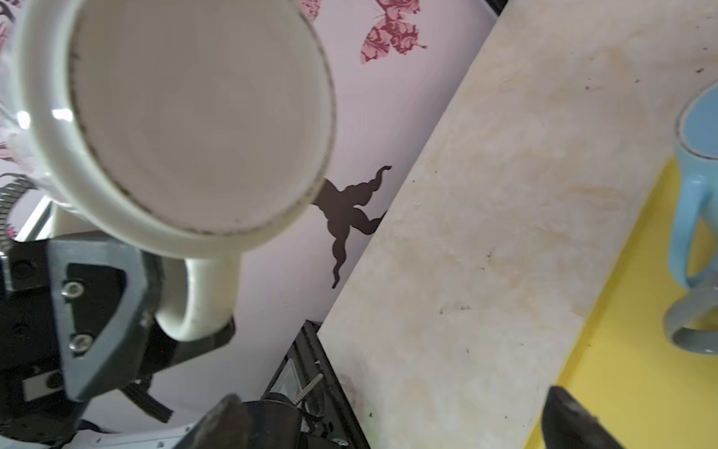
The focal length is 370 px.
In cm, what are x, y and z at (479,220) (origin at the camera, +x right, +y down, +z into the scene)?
(15.6, -0.6, 46.7)

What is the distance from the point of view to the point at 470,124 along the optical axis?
1.939ft

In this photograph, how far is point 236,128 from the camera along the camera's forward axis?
4.15 inches

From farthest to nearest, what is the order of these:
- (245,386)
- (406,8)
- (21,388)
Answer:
(245,386) > (406,8) > (21,388)

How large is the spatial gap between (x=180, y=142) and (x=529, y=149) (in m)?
0.444

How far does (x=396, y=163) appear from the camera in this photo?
0.751m

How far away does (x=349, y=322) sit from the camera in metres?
0.615

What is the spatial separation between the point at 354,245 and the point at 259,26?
663 mm

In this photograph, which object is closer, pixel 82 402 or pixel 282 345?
pixel 82 402

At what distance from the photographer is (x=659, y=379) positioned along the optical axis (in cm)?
24.1

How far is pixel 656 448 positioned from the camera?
0.229m

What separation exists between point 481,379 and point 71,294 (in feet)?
1.078

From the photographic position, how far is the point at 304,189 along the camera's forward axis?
0.118 m

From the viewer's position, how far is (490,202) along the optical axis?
18.44 inches

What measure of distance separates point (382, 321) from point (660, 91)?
418mm

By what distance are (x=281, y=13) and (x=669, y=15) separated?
468 millimetres

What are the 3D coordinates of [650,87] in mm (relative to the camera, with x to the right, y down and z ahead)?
(296, -130, 343)

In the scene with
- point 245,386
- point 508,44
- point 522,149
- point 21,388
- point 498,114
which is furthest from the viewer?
point 245,386

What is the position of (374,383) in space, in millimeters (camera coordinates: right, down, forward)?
(23, 189, 493)

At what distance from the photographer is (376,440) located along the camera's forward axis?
44.4 centimetres

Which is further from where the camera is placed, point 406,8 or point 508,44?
point 406,8

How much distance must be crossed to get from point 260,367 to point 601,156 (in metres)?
0.667

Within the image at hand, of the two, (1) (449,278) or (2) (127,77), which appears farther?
(1) (449,278)
